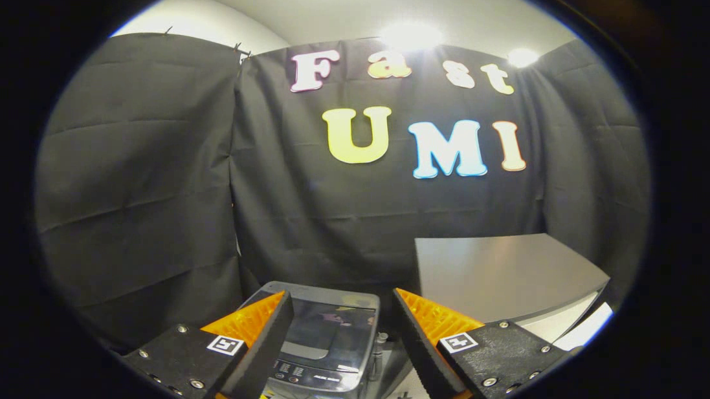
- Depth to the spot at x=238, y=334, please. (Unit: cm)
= 7.2
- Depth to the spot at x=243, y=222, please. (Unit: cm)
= 84.3
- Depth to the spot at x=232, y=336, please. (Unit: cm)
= 6.8
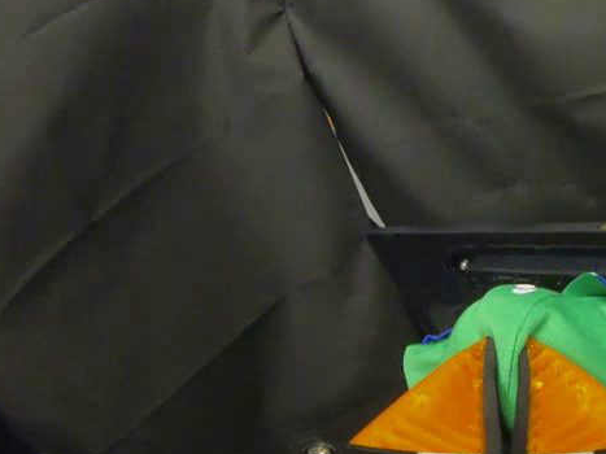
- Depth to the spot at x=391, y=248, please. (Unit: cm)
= 39.4
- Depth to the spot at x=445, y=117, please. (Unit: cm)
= 67.5
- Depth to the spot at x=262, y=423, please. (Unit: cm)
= 81.9
